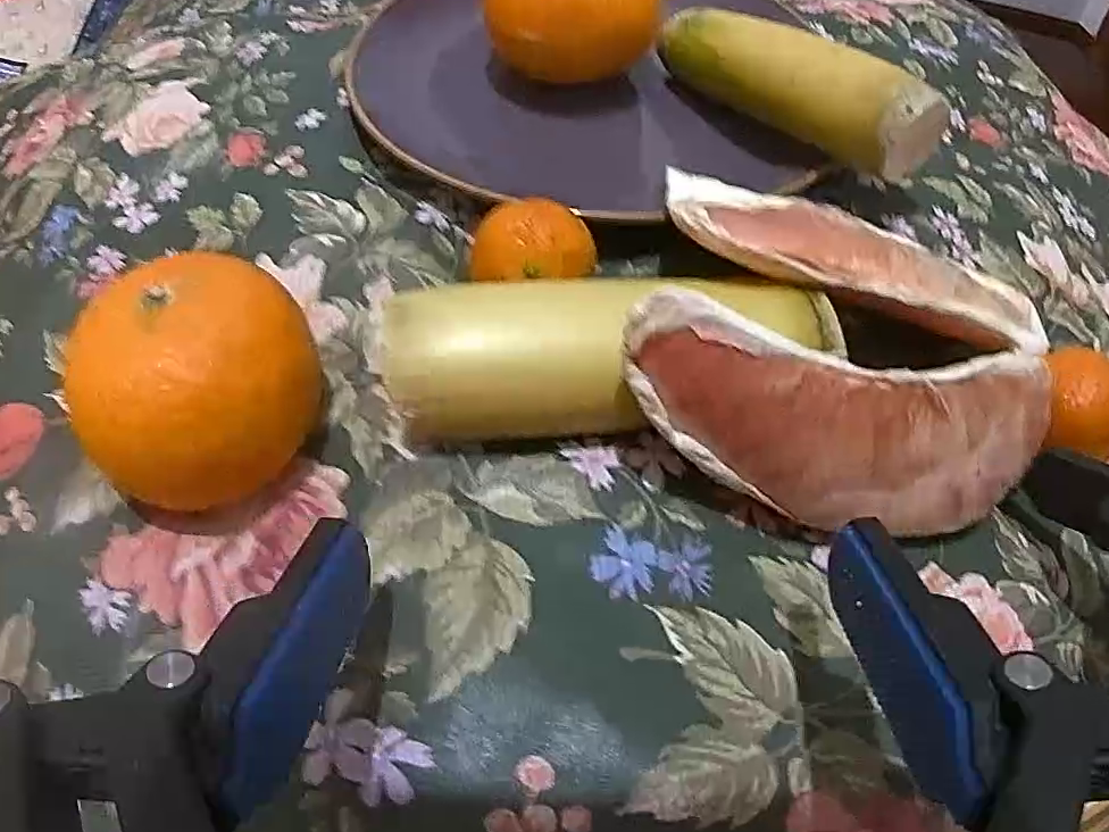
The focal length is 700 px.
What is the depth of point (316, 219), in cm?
19.8
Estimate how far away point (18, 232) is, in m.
0.184
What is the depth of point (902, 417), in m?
0.131
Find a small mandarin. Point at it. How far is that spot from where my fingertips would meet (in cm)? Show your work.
Where the fingertips would meet: at (600, 524), depth ~ 13.1 cm
Small mandarin: at (533, 242), depth ~ 17.4 cm
Ahead = object depth - fingertip depth = 17.4 - 13.1 = 4.3 cm
Right of the fingertips ~ -1.7 cm
Down from the fingertips ~ -6.0 cm
Distance = sqrt(ahead**2 + right**2 + down**2) = sqrt(4.3**2 + (-1.7)**2 + (-6.0)**2) = 7.6 cm
